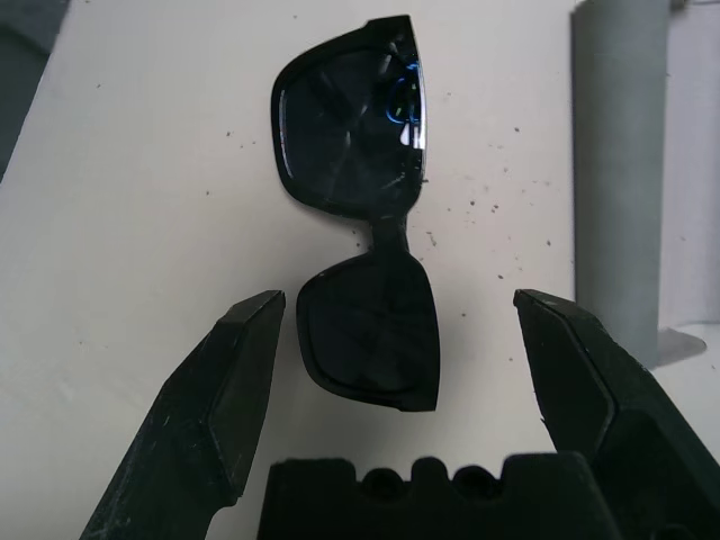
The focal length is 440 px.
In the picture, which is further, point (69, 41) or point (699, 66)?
point (699, 66)

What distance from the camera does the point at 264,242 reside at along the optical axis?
0.161 m

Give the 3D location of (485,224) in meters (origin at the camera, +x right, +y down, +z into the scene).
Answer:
(0.053, -0.018, 0.183)

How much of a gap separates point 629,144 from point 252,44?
148 millimetres

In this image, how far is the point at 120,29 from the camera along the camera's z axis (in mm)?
134

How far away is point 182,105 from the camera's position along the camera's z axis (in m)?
0.144

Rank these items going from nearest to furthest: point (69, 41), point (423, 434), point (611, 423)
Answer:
point (611, 423) < point (69, 41) < point (423, 434)

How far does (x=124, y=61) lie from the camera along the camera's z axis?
13.6 centimetres

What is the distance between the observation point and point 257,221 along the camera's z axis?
159 mm

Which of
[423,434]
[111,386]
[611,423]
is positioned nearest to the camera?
[611,423]

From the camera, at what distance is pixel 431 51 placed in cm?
16.2

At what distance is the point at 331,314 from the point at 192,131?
8.0 cm

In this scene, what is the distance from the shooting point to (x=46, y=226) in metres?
0.141

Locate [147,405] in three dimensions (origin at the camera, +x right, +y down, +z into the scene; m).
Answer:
(-0.077, 0.051, 0.163)

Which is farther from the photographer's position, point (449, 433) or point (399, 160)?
point (449, 433)

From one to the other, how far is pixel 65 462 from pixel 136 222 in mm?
93

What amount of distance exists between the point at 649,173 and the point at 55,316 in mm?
224

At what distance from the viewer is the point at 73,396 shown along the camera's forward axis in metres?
0.155

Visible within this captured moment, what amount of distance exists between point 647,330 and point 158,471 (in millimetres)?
193

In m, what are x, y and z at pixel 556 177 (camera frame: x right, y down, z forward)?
(0.085, -0.039, 0.187)

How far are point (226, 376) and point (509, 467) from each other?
53 millimetres

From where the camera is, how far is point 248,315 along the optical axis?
105 millimetres

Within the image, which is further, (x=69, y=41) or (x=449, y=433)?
(x=449, y=433)
